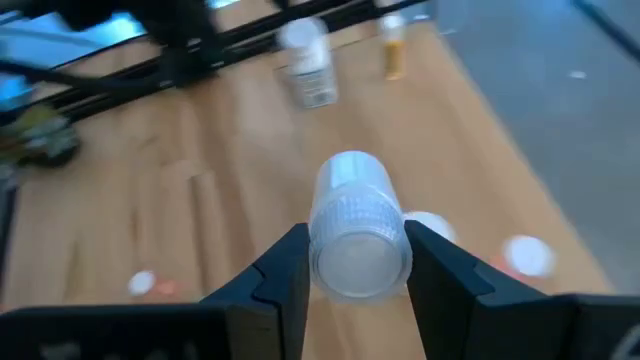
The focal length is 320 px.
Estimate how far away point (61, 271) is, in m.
0.492
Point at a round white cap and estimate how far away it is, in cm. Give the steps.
Location: (530, 255)
Endpoints: (523, 274), (535, 238)
Span in pixels = √((535 − 523)² + (274 − 238)²) = 38 px
Physical span ≈ 2.6 cm
Depth = focal length × physical span / span in pixels = 320 × 2.6 / 38 = 21.9 cm
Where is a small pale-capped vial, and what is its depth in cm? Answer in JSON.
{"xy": [396, 41], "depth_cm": 31.4}
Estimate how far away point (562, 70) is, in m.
1.464
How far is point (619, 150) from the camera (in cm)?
127.4
